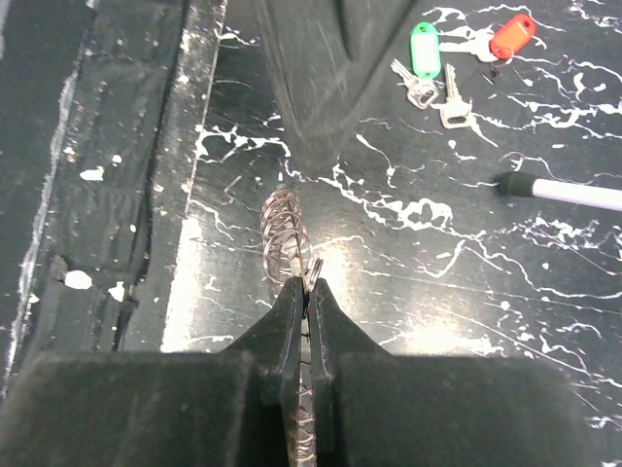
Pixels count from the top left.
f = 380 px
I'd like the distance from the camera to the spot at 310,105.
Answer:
10.8 cm.
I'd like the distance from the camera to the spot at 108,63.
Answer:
28.3 cm.
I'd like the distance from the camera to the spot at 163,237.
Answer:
27.9 cm.
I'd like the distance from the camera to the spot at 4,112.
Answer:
26.8 cm.
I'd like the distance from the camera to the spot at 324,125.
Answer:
11.1 cm.
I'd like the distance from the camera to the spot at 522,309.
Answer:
30.5 cm.
